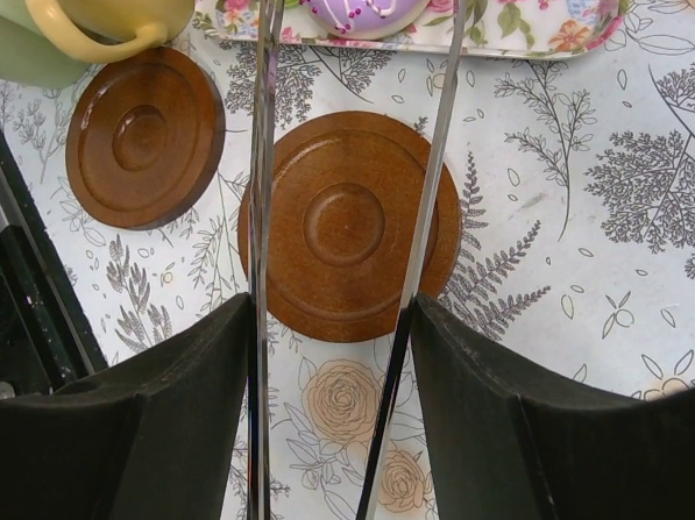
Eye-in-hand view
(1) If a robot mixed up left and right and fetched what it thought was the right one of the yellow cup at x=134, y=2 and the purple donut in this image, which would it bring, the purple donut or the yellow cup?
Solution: the yellow cup
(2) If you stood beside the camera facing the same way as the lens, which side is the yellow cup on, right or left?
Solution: left
